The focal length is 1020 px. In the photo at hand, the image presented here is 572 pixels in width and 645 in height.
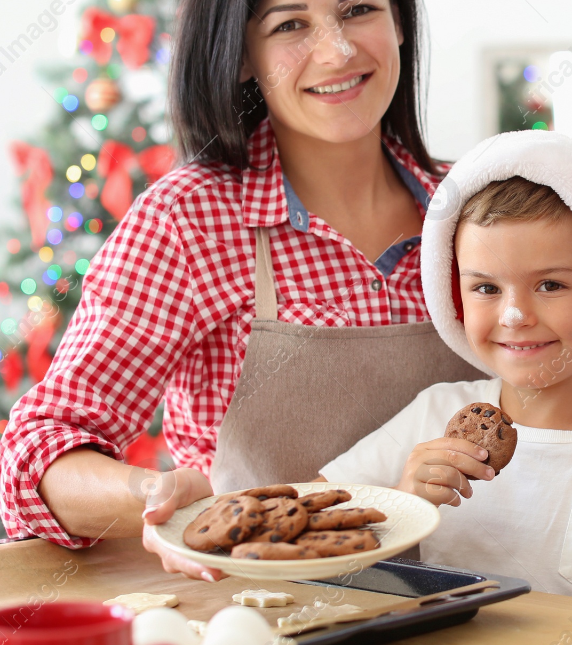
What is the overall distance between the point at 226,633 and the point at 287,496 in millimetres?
387

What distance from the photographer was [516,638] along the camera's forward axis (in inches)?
39.3

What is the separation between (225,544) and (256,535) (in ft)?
0.15

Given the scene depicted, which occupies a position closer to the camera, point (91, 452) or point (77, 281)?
point (91, 452)

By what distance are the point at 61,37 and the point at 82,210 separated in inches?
53.9

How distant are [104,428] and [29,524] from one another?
197 millimetres

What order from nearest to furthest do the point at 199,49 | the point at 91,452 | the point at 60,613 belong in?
1. the point at 60,613
2. the point at 91,452
3. the point at 199,49

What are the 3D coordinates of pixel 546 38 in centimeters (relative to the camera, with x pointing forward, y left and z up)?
(420, -107, 117)

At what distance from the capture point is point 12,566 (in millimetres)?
1261

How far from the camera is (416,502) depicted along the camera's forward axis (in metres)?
1.11

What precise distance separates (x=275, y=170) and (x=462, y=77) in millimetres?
2788

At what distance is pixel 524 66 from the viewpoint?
4225 millimetres

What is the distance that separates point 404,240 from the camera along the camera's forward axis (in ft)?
5.87

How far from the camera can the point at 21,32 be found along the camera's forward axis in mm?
4293

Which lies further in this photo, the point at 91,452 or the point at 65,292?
the point at 65,292

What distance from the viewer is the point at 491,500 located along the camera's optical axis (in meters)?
1.48

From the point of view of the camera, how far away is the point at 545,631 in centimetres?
101

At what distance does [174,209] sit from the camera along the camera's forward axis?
1641 mm

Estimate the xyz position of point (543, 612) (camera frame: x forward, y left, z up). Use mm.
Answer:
(1086, -276, -310)

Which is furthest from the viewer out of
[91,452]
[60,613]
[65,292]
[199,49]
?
[65,292]

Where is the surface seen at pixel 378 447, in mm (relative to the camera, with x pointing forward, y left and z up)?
(1567, -142, -192)

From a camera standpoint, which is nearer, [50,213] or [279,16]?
[279,16]

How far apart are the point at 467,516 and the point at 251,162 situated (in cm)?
72
